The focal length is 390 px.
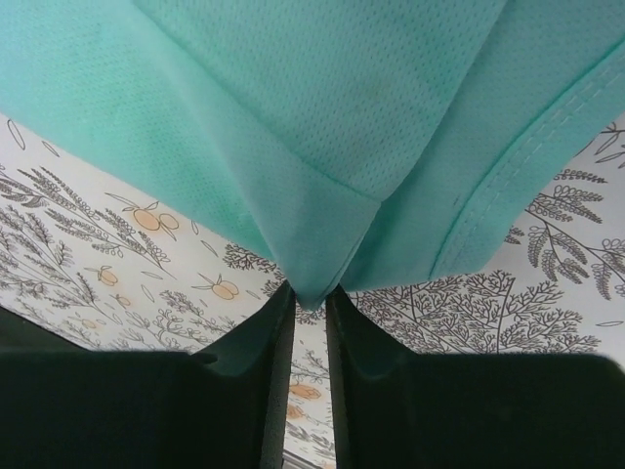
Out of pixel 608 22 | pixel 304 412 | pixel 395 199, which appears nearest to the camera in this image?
pixel 608 22

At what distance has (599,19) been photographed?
77 mm

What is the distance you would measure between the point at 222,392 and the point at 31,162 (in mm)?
156

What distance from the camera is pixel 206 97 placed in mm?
97

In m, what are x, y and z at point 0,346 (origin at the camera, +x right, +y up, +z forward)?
(-0.263, -0.090, 0.319)

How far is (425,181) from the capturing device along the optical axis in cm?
10.5

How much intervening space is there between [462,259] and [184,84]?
95mm

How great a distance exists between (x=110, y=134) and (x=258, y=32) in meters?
0.060

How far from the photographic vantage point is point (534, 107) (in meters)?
0.090

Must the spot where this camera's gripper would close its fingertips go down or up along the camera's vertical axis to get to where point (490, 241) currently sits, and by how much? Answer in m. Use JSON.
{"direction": "up", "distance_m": 0.018}

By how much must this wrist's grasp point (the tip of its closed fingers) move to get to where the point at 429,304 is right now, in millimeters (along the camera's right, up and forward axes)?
(47, -7, 2)

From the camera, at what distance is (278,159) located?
0.332 ft

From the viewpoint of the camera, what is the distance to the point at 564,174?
4.01 inches

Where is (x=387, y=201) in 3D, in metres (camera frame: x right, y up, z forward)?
(0.021, 0.011, 0.110)

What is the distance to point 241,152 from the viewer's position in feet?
0.340

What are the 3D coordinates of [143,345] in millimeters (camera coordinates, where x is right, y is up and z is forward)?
(-109, -69, 246)

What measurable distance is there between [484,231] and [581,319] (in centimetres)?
6.0

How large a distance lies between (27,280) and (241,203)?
0.183 m

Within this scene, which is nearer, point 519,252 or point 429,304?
point 519,252

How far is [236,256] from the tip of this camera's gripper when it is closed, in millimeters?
34

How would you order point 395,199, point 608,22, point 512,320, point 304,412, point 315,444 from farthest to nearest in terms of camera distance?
point 315,444 → point 304,412 → point 512,320 → point 395,199 → point 608,22

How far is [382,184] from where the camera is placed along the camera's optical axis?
0.334ft

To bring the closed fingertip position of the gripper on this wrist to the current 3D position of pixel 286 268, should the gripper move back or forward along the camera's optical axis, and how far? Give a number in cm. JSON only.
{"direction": "back", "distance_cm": 2.4}

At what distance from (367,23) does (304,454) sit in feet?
1.065

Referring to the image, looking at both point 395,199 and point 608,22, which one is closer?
point 608,22

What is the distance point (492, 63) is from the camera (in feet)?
0.275

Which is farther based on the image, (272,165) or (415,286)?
(415,286)
